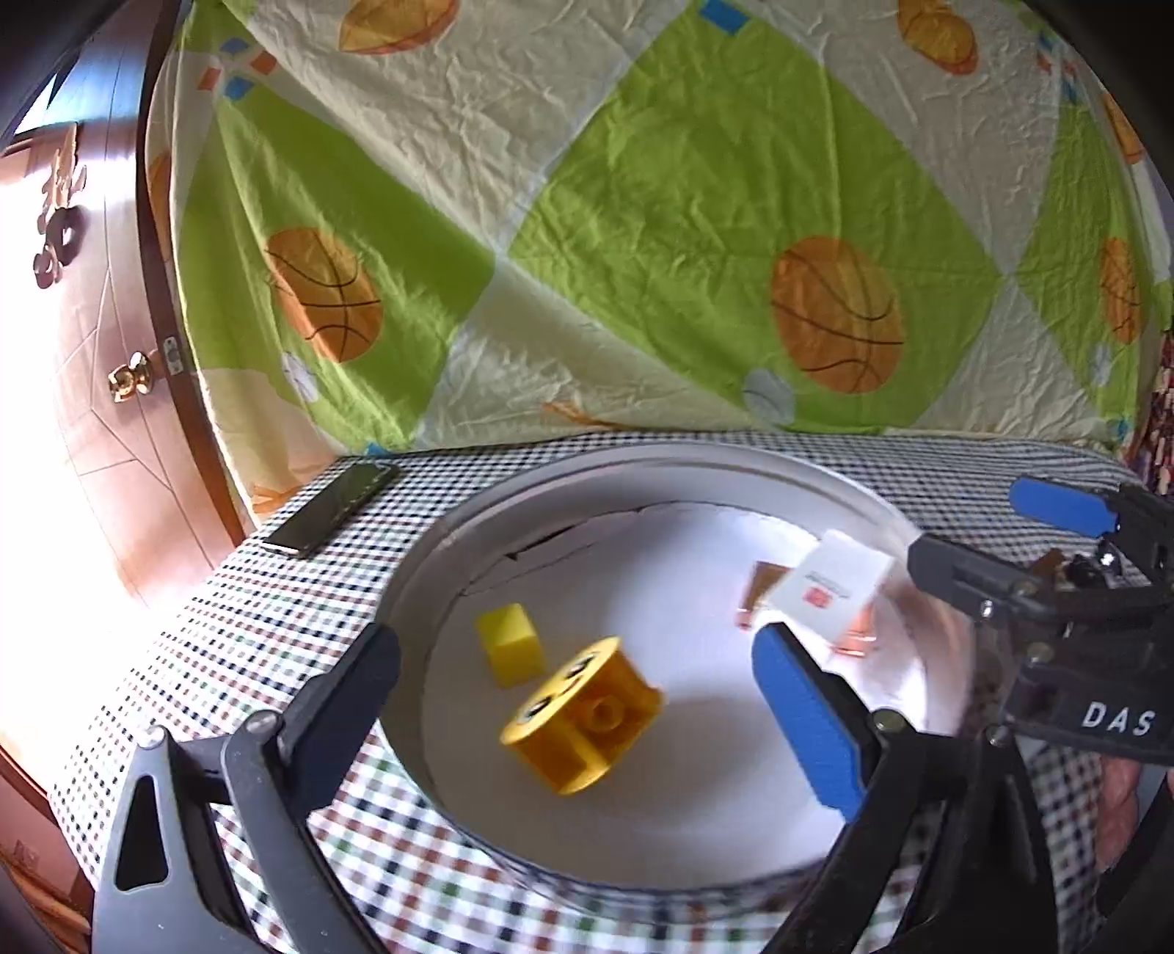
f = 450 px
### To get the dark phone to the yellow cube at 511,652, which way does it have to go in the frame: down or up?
down

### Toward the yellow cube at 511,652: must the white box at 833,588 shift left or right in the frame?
left

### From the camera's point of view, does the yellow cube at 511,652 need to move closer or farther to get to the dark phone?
farther

